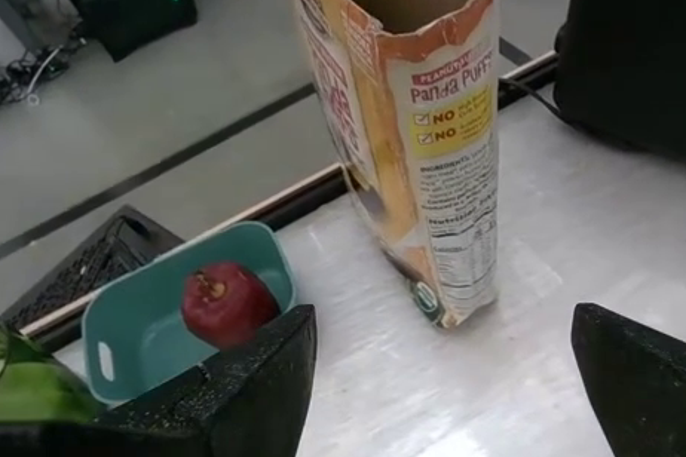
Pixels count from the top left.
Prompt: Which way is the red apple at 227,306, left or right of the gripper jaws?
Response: Left.

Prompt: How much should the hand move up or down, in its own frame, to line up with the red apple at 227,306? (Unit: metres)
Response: Down 0.096 m.

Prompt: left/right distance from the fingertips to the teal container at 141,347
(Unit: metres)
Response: Left 0.228 m.

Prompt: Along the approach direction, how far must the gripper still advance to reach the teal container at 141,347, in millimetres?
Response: 246 mm.

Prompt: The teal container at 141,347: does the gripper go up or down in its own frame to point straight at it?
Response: Down.

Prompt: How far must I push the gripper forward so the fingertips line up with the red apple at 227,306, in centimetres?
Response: 19.5 cm.

